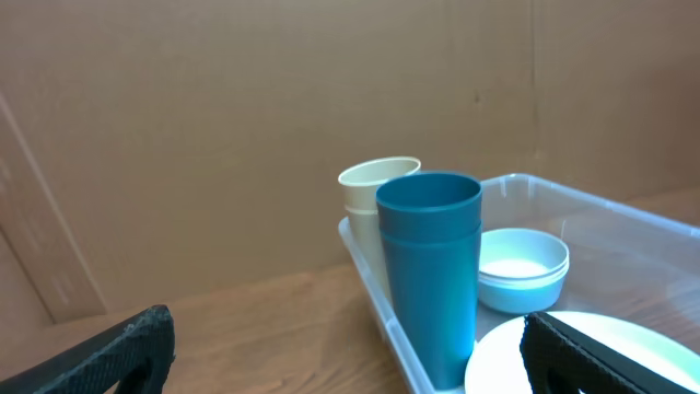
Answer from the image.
<question>Does the cup at x=427, y=231 appear on the left or right relative to the tool tip?</question>
<answer>right</answer>
<question>Question for the scene: gripper goes 7cm ahead in its facing direction — is the cup at x=427, y=231 still beyond it?</question>
<answer>yes</answer>
